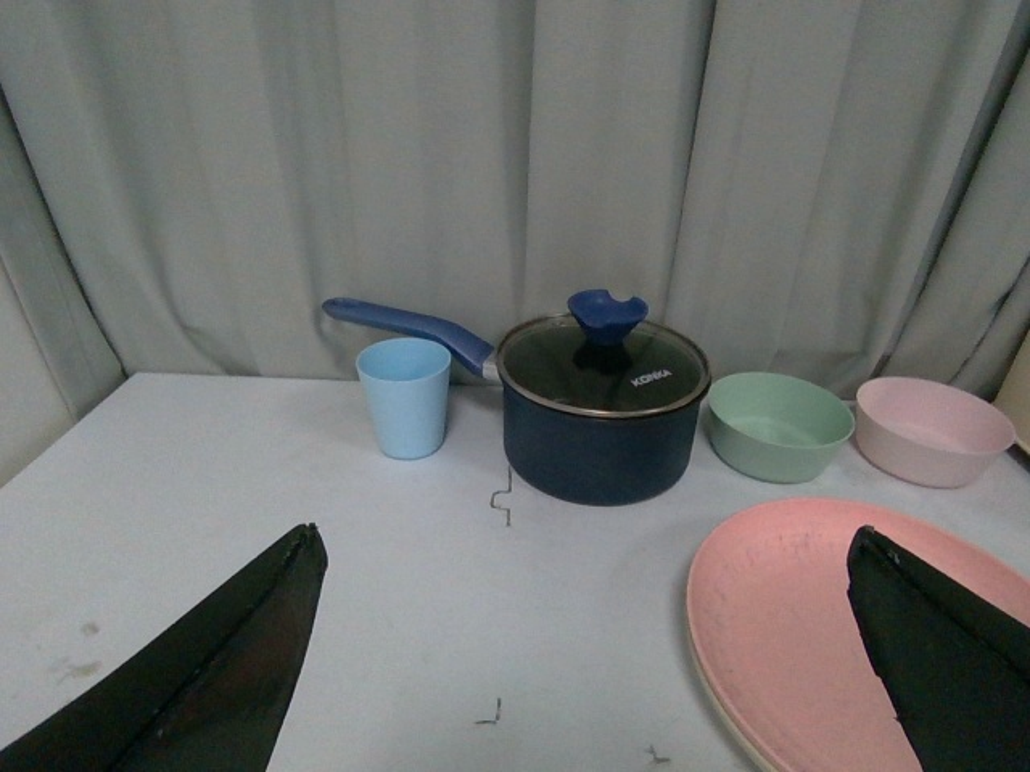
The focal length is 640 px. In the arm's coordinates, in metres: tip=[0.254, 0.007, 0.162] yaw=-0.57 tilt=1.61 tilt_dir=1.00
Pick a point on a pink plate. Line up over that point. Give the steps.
Pink plate: at (792, 682)
Going straight down, the gripper lands: below the picture
Gap right in the picture ≈ 0.156 m
Gap up in the picture ≈ 0.163 m
Picture right, in the arm's axes = (cos(yaw), sin(yaw)) = (cos(-0.57), sin(-0.57)) = (0.842, -0.540)
Picture up, in the arm's axes = (-sin(yaw), cos(yaw)) = (0.540, 0.842)
Move = gap right * picture right + gap up * picture up = 0.156 * (0.842, -0.540) + 0.163 * (0.540, 0.842) = (0.219, 0.053) m
Target = tip + move = (0.254, 0.007) + (0.219, 0.053) = (0.473, 0.060) m
Length of the move = sqrt(0.219^2 + 0.053^2) = 0.225 m
Lined up before the move (within 0.02 m)? 0.225 >= 0.02, so no
